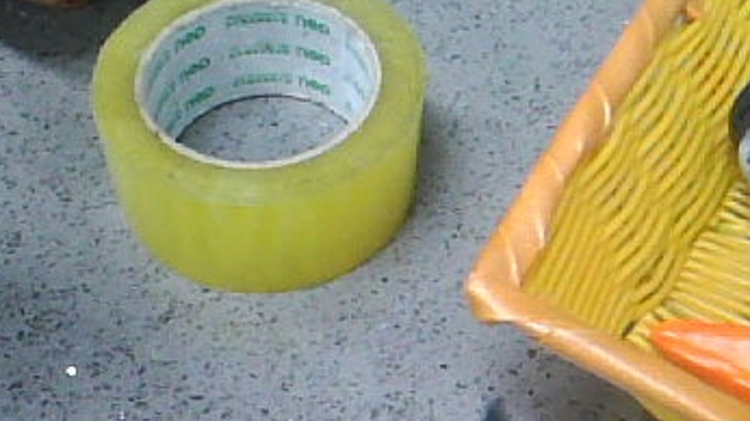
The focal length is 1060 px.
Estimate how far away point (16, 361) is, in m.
0.350
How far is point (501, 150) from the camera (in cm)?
39.2
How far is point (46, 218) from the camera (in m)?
0.386
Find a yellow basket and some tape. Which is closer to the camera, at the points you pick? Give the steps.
Yellow basket: at (634, 226), depth ≈ 32.2 cm
Tape: at (233, 35), depth ≈ 39.1 cm
Comparison: 32.2 < 39.1
Answer: yellow basket
